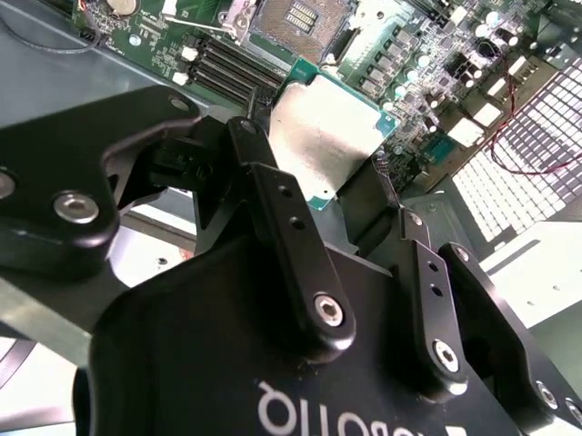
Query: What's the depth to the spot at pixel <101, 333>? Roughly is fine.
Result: I'd estimate 6 cm.
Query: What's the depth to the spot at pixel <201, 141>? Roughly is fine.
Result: I'd estimate 11 cm.
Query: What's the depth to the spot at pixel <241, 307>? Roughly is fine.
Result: I'd estimate 7 cm.
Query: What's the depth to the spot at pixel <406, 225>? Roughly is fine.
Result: I'd estimate 12 cm.
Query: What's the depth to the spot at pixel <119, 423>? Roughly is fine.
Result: I'd estimate 5 cm.
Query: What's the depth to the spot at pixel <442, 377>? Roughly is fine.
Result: I'd estimate 7 cm.
